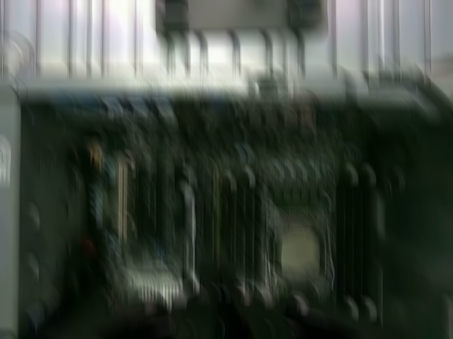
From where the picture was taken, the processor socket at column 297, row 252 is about 35.9cm away.
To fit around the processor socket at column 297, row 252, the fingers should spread 7.3cm.
